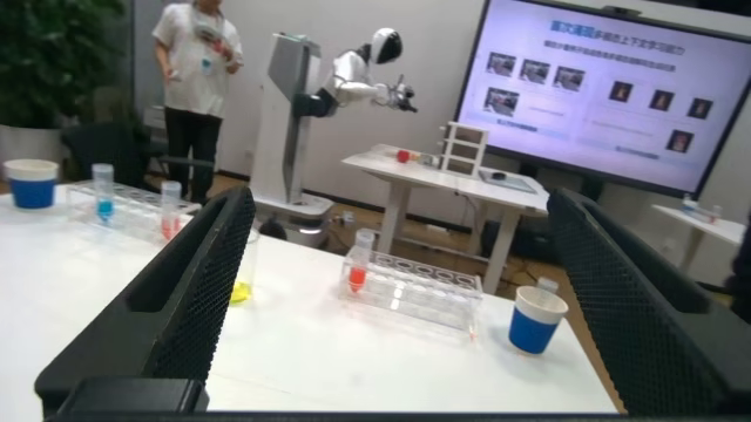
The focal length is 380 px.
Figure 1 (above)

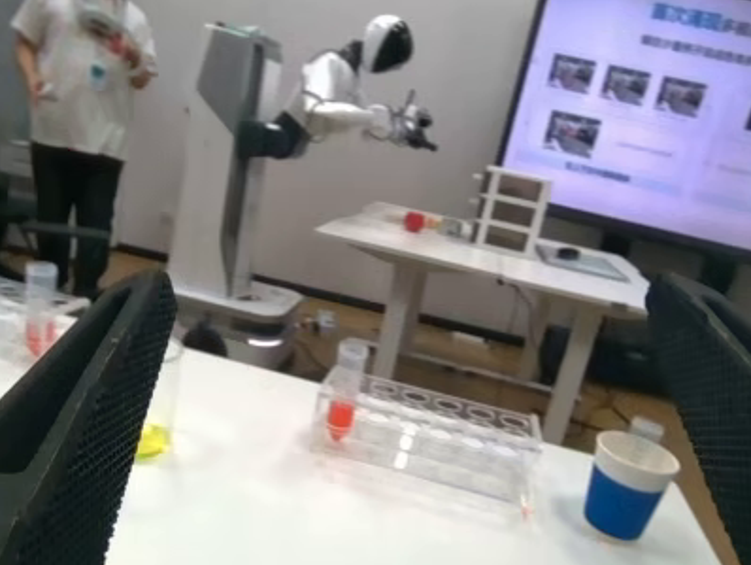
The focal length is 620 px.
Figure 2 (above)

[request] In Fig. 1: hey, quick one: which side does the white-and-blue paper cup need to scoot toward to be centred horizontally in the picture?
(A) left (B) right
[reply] A
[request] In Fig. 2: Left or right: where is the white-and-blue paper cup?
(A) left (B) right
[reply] B
